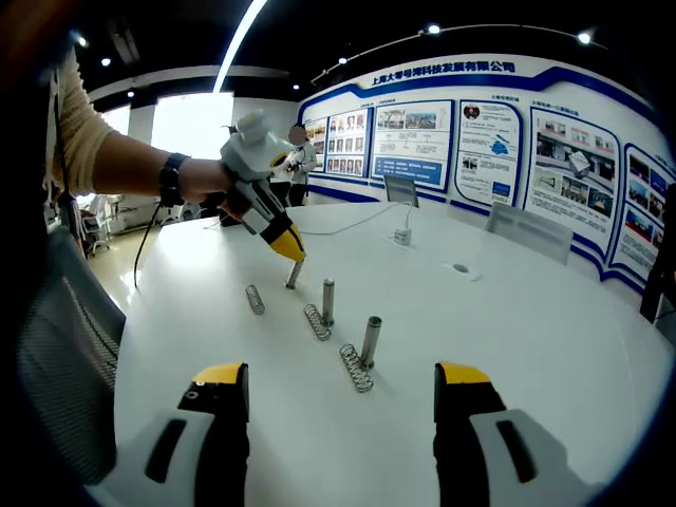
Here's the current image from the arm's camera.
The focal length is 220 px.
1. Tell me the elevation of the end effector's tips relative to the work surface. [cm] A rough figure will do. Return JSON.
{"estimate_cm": 6}
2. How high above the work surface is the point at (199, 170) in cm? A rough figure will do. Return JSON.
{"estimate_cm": 17}
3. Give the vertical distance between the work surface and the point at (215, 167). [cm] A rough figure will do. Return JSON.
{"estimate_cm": 17}
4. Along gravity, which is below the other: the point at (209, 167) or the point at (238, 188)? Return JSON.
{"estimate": "point at (238, 188)"}
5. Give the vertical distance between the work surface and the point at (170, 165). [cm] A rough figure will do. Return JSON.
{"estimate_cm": 19}
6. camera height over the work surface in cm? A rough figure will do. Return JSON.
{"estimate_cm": 17}
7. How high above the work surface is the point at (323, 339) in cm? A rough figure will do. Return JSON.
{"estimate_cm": 0}
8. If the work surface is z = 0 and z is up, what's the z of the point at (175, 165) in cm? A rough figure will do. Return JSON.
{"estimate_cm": 18}
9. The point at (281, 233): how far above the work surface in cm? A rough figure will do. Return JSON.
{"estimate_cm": 9}
